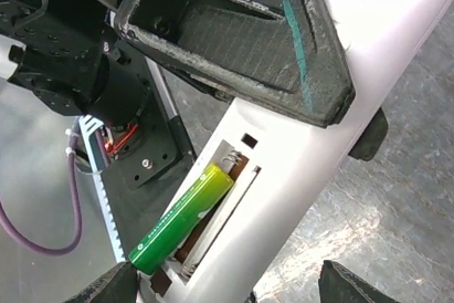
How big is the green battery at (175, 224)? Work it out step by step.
Actual size ≈ 4.3 cm
Edges: (137, 268), (223, 171)
Size in the image = √((223 - 137)² + (268 - 171)²) = 130 px
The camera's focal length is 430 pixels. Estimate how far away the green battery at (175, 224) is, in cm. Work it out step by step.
Depth = focal length · actual size / size in the image = 430 · 4.3 / 130 = 14.2 cm
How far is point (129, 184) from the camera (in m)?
0.458
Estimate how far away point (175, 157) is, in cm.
43.1
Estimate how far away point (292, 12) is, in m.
0.122
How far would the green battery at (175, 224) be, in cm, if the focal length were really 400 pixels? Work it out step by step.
Depth = focal length · actual size / size in the image = 400 · 4.3 / 130 = 13.2 cm
